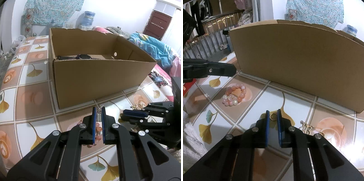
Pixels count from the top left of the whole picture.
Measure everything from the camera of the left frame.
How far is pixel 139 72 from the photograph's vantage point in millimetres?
194

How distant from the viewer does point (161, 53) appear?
50.8 cm

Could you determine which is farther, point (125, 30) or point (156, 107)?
point (125, 30)

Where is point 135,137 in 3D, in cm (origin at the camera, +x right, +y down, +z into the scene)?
(4.1, 4.5, 6.4)

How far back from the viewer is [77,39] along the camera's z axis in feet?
0.864

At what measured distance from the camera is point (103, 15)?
1469 mm

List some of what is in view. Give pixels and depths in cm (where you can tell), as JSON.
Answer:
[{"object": "pink bead bracelet", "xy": [98, 128]}, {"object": "dark watch", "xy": [83, 57], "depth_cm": 29.1}, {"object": "small silver ornament", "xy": [98, 116]}, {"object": "cardboard box", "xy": [98, 78], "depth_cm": 13.7}]

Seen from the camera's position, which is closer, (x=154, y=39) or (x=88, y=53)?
(x=88, y=53)

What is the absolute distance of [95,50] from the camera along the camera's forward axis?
33.7 centimetres

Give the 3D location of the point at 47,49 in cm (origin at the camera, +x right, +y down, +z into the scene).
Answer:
(-19.5, -18.0, 31.5)

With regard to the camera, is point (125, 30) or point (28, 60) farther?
point (125, 30)

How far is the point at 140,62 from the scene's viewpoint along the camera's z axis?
0.151 m

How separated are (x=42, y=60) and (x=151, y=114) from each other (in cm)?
36.3

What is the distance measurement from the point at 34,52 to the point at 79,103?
0.307 metres

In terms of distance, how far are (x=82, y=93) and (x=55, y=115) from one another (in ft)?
0.235

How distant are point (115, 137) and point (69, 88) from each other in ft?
0.310

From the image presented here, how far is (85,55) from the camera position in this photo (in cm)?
30.2

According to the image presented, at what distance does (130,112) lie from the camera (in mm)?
172
